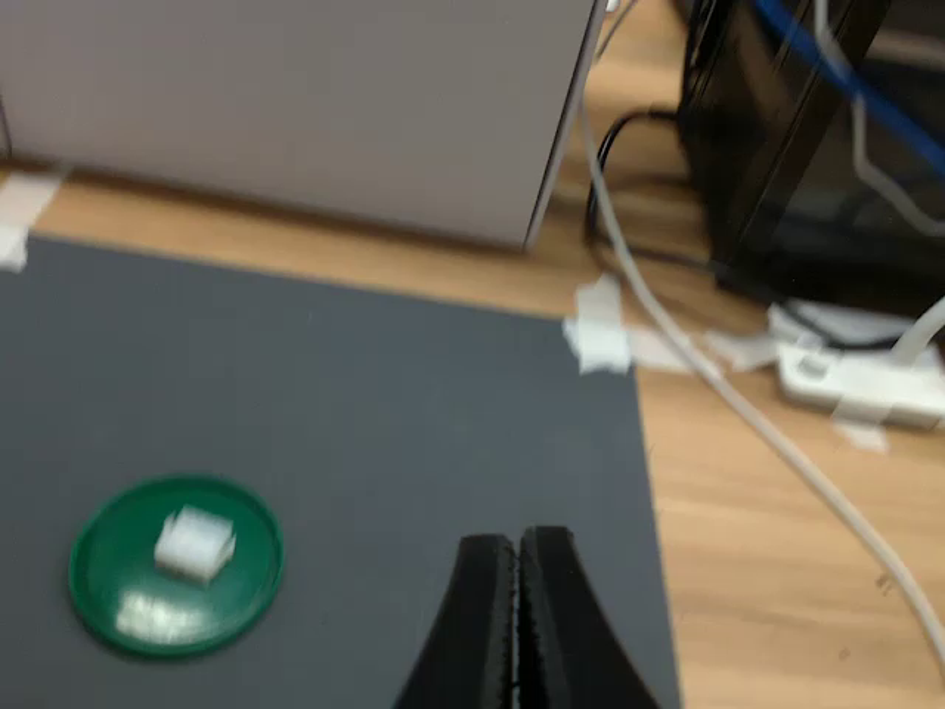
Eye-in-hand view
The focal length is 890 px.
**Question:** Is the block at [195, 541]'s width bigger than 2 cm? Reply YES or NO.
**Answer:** YES

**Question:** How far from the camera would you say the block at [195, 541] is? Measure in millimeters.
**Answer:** It's 386 mm away.

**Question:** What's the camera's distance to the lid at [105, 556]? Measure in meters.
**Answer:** 0.381 m from the camera.

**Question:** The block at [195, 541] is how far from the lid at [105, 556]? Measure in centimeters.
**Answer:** It's about 3.7 cm.

